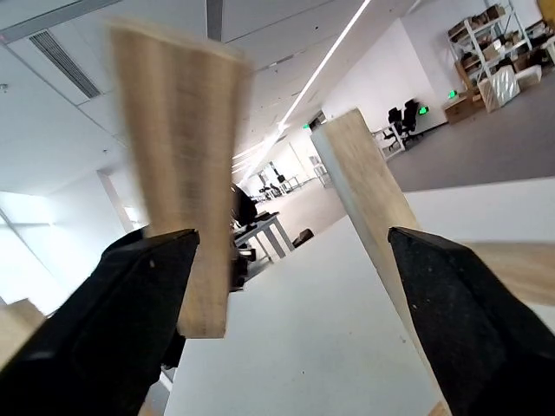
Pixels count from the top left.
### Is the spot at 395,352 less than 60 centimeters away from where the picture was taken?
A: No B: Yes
B

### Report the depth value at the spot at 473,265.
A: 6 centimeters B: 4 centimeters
A

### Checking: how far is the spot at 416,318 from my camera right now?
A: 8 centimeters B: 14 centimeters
A

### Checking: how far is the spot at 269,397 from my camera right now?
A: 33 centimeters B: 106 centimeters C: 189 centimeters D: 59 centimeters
A

